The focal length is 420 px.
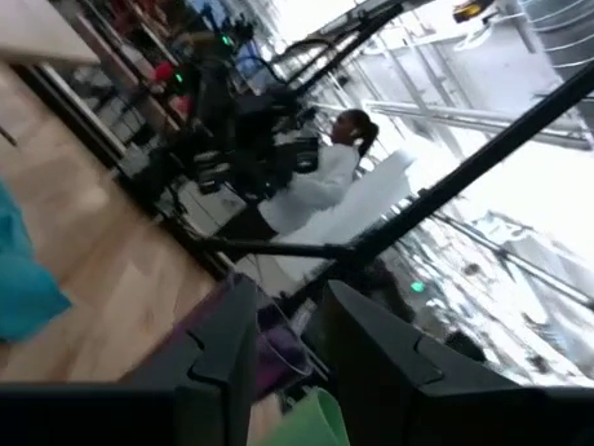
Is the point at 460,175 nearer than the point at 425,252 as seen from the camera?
Yes

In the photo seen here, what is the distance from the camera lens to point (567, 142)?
3.251 meters

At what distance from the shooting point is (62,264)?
1.337ft

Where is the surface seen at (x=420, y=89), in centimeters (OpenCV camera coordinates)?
(129.2, -141.0, 457.6)

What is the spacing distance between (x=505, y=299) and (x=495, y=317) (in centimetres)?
20.9

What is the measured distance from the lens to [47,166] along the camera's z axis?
1.707 feet

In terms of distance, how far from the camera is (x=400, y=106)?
4838 millimetres

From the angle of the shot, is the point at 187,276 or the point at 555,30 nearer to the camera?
the point at 187,276

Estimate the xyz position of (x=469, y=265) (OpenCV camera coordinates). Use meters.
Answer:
(1.773, 0.443, 4.503)

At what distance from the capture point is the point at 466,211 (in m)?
4.537

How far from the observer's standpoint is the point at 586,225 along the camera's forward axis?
3.694 m

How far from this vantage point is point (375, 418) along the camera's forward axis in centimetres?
7.3

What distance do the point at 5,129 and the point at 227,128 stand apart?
1.029 feet

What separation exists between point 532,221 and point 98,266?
4425 millimetres

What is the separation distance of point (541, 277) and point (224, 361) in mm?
4654

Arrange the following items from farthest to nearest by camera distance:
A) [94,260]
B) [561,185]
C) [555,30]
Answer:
[561,185], [555,30], [94,260]

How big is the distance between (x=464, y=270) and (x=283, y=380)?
459.8 centimetres

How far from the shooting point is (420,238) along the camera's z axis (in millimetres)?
4623

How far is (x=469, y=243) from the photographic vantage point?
451.6 centimetres

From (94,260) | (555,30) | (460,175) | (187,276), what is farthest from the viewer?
(555,30)

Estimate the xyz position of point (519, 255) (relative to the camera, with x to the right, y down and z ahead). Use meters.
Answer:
(2.152, 0.315, 4.257)

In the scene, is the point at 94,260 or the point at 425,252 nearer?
the point at 94,260

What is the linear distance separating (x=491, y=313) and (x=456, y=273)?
1.674 feet
